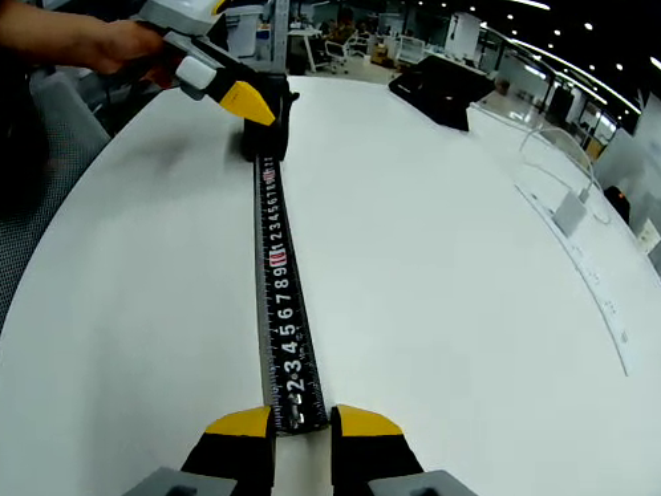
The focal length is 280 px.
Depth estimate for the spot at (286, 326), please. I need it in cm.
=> 14.0 centimetres
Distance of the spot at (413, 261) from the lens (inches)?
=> 8.0 inches
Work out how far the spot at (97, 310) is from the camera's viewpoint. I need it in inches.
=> 5.3 inches
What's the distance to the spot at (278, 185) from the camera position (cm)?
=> 22.6 centimetres
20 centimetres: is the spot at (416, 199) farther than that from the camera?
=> Yes
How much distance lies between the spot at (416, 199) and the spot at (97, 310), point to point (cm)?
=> 27.9 centimetres
